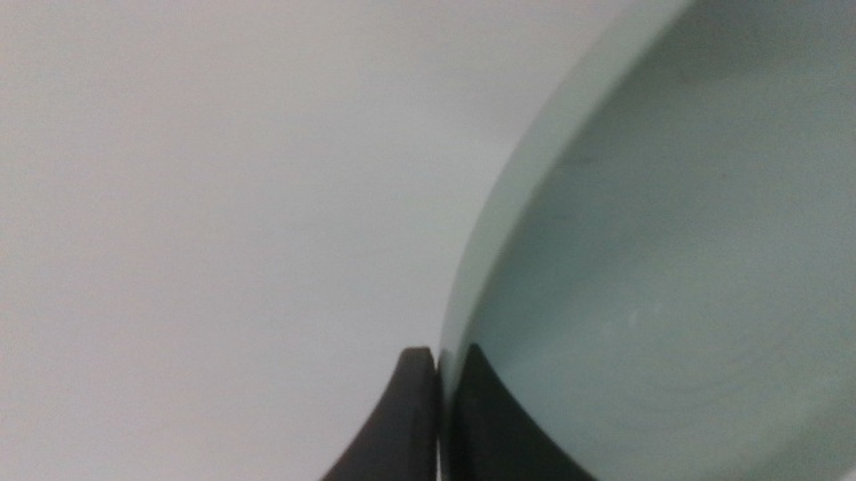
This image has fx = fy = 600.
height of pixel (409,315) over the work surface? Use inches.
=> 0
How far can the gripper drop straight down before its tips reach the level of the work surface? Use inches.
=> 6
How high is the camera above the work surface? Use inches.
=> 10
